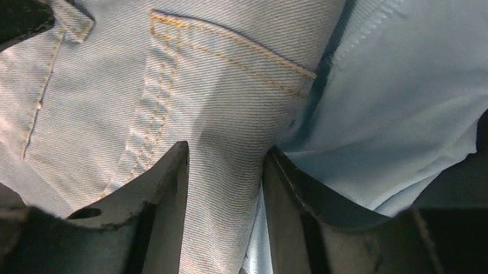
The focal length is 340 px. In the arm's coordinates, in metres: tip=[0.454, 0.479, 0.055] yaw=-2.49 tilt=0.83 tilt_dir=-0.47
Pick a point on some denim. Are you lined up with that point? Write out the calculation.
Denim: at (182, 39)
Spot straight below the gripper: (224, 148)
Error right in the image ≈ -0.021 m
Error up in the image ≈ 0.048 m
Image right, in the arm's axes = (cos(yaw), sin(yaw)) = (cos(-2.49), sin(-2.49)) = (-0.795, -0.606)
Image up, in the arm's axes = (-sin(yaw), cos(yaw)) = (0.606, -0.795)
Move = error right · image right + error up · image up = -0.021 · (-0.795, -0.606) + 0.048 · (0.606, -0.795) = (0.046, -0.025) m
Goal = tip + move = (0.454, 0.479) + (0.046, -0.025) = (0.500, 0.454) m
Distance to move = √(0.046² + (-0.025)²) = 0.052 m
Lined up (within 0.02 m)? 0.052 ≥ 0.02, so no
